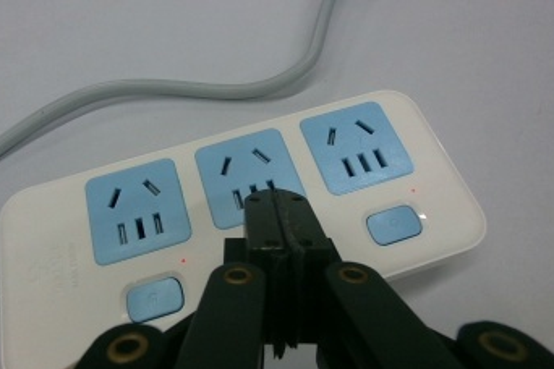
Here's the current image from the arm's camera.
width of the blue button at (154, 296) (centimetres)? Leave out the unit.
1.1
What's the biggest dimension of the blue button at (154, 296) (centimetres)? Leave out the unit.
1.9
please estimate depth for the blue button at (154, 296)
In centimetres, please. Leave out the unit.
11.4
